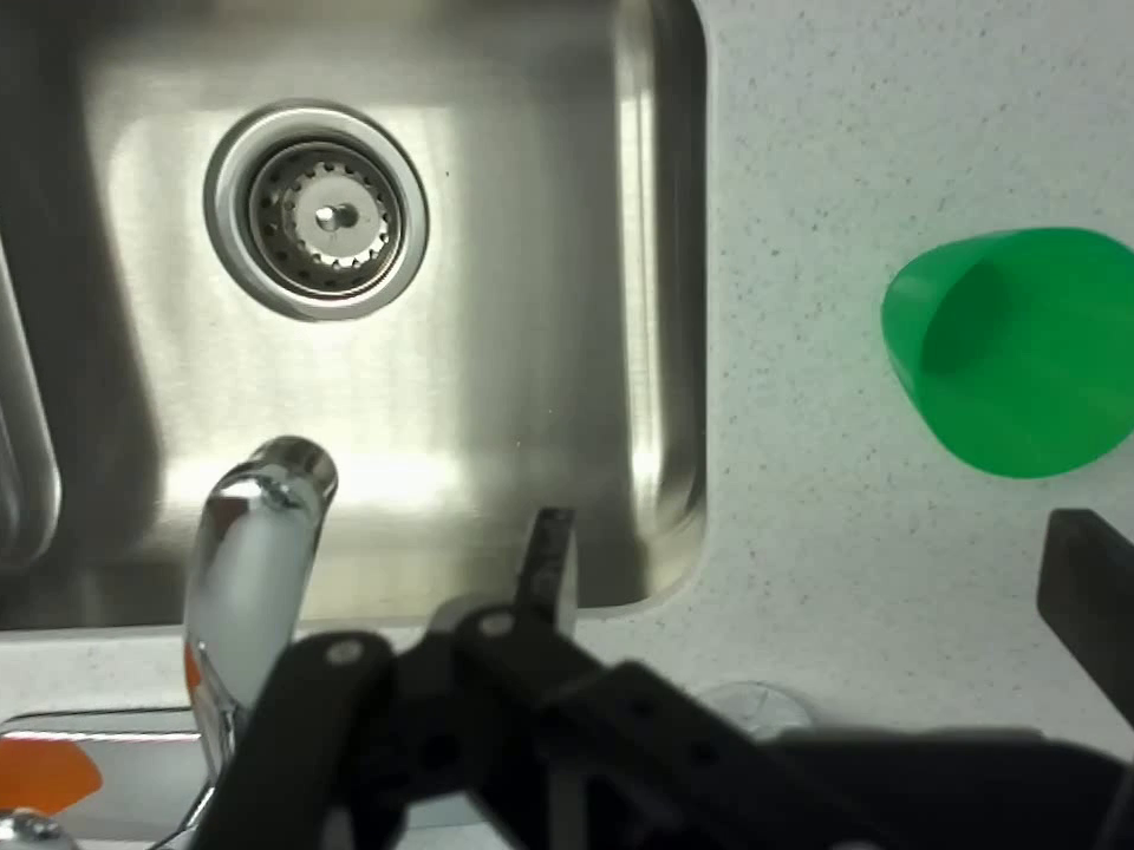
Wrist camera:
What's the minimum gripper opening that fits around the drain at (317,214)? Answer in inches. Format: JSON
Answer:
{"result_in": 4.6}
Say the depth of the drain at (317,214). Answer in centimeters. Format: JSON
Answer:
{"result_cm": 49.1}
